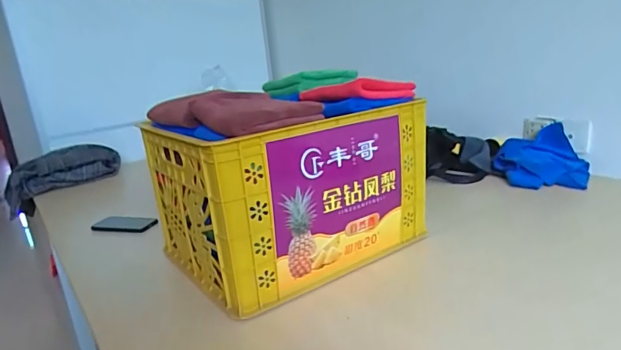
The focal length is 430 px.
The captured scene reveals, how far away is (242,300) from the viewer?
0.69 meters

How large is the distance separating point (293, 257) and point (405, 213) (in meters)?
0.28

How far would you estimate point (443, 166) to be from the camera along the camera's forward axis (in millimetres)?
1437

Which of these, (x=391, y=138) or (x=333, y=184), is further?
(x=391, y=138)

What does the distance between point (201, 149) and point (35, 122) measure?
1.70 meters

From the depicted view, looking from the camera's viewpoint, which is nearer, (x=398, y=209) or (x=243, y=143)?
(x=243, y=143)

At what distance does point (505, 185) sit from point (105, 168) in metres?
1.60

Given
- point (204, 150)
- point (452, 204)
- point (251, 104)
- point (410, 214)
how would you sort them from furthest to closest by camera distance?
1. point (452, 204)
2. point (410, 214)
3. point (251, 104)
4. point (204, 150)

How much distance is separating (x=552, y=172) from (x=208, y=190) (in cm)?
99.8

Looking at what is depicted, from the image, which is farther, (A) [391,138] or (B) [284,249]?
(A) [391,138]

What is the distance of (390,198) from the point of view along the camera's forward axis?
0.84 m

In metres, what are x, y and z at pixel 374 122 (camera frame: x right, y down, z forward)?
(0.119, -0.097, 0.802)

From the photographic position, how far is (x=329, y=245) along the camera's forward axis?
0.76 metres

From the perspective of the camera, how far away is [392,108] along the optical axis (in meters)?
0.83

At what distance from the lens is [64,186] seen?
5.871ft

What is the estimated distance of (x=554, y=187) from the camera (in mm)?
1184

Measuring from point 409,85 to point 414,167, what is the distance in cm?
17.0

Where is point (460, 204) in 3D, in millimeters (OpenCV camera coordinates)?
(435, 87, 1253)

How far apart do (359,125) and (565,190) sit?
2.380ft

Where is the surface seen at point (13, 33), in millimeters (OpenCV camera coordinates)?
(-1309, -623, 1903)

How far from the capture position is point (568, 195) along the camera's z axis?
3.690ft

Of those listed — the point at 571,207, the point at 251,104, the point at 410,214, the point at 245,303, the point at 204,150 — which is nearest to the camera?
the point at 204,150

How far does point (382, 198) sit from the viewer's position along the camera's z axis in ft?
2.72
